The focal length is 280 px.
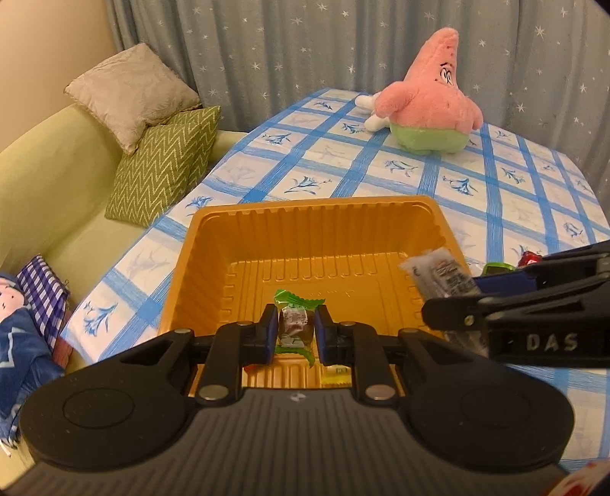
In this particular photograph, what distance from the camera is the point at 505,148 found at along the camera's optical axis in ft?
1.693

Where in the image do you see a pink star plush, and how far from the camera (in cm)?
(431, 103), 39.1 cm

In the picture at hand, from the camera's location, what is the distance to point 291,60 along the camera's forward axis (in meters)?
0.808

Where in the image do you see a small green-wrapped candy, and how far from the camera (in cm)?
(294, 324), 13.8 cm

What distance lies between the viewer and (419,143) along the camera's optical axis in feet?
1.471

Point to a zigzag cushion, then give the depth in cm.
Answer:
(164, 164), 81.8 cm

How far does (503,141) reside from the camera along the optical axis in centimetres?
53.8

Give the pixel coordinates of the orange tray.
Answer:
(305, 214)

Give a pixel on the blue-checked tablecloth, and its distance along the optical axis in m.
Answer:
(507, 183), 0.418 m

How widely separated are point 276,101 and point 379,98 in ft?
2.069

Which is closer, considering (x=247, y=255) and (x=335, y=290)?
(x=335, y=290)

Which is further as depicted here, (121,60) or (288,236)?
(121,60)

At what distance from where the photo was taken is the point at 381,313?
10.95 inches

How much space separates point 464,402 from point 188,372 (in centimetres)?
8.1

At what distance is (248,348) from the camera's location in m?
0.095

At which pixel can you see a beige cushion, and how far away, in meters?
[130,92], 0.827 meters

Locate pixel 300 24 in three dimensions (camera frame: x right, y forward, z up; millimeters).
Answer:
(7, 692, 670)

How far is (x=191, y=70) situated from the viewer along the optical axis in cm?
99.4

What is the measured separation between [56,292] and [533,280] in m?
0.887

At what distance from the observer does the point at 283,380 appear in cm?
23.8

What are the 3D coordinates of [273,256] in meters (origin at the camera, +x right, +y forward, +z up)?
(-0.028, 0.335, -0.018)

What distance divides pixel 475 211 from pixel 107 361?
1.502ft

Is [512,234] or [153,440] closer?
[153,440]
